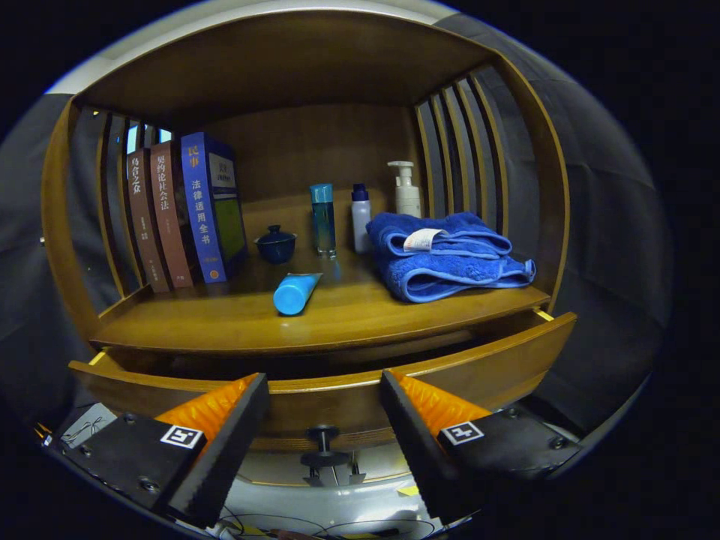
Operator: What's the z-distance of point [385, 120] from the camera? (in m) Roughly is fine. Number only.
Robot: 0.45
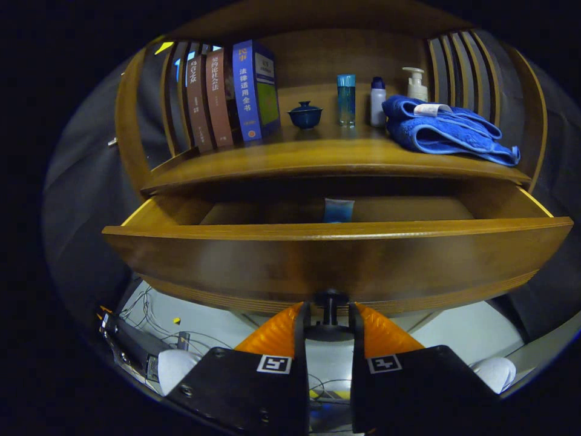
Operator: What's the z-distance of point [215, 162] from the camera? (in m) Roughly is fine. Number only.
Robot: 0.24
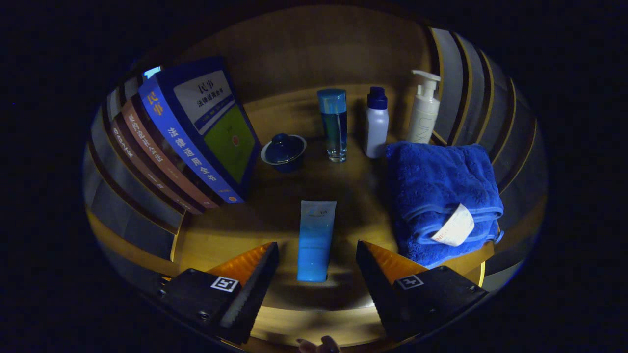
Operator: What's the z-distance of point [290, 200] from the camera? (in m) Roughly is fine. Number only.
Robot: 0.24
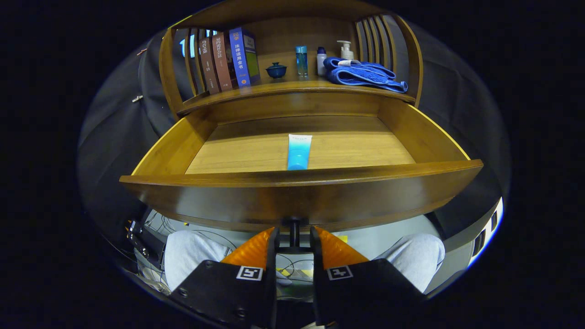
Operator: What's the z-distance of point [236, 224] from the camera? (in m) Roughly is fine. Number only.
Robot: 0.15
